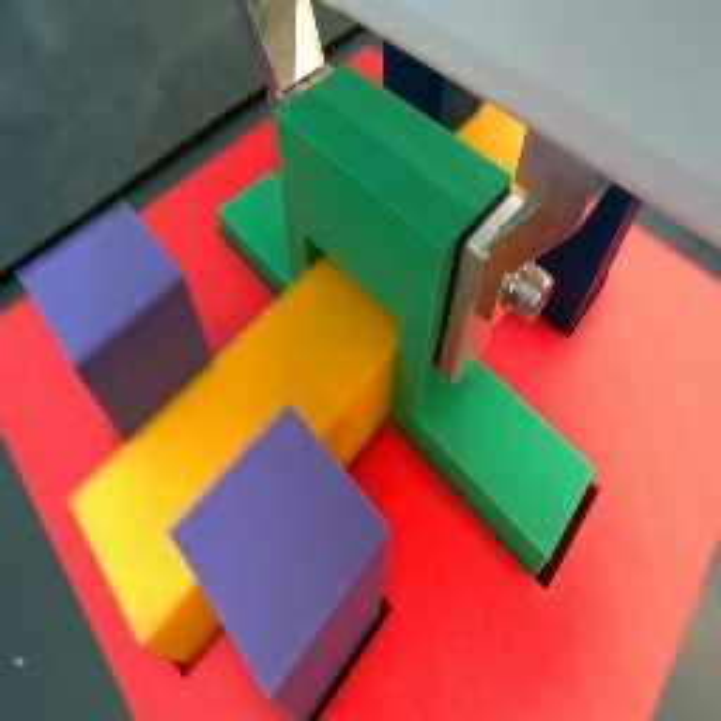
Question: Calculate the distance from the yellow bar located at (232,412) to pixel (666,260). Use meters. Number only.
Answer: 0.183

Question: Quick one: depth of the yellow bar located at (232,412) (meters)? Number only.
Answer: 0.123

Question: Looking at this photo, what's the depth of pixel (263,283) (meters)? Number only.
Answer: 0.184

